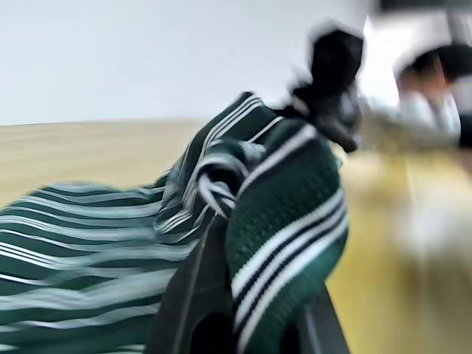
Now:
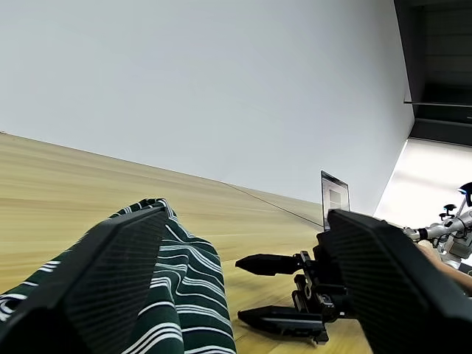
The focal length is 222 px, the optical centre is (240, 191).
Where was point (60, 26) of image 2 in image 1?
out of view
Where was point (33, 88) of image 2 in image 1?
out of view
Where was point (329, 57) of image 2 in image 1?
out of view
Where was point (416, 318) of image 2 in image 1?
on the gripper
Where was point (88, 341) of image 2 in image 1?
on the gripper
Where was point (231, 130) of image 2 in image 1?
[187, 53]
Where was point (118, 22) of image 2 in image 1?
out of view
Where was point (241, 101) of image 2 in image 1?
[188, 11]
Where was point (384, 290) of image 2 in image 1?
on the gripper
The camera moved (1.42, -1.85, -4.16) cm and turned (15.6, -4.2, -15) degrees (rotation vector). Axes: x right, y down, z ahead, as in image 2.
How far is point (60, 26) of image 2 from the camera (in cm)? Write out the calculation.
In image 1: out of view, so can't triangulate
Depth ≈ 49.5 cm
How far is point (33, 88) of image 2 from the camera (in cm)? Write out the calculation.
In image 1: out of view, so can't triangulate
Depth ≈ 51.0 cm
